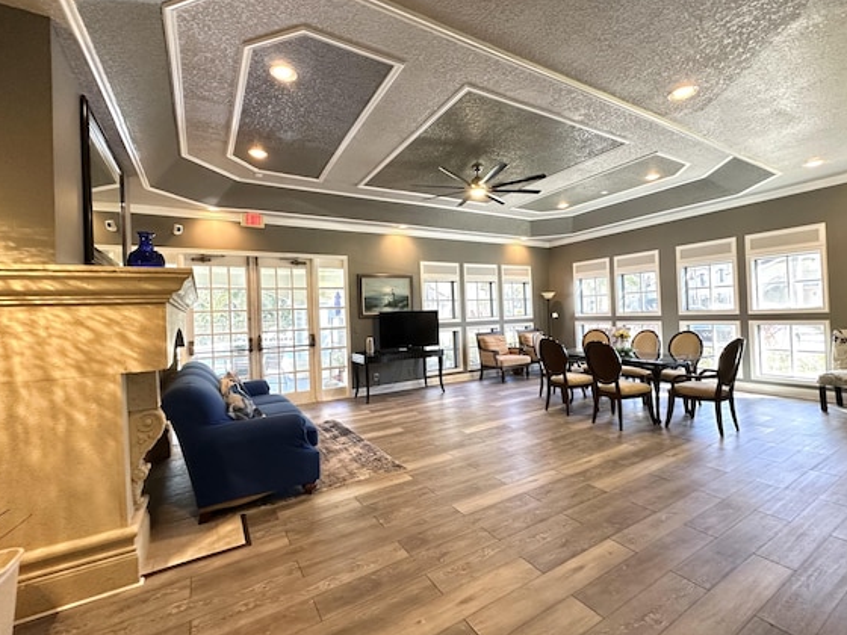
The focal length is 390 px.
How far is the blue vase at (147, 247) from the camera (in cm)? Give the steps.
Endpoints: (126, 260), (165, 260)
True size ~ 25.7 cm
Size in the image = 165 - 126 = 39 px
Depth = focal length * true size / size in the image = 390 * 25.7 / 39 = 257.0 cm
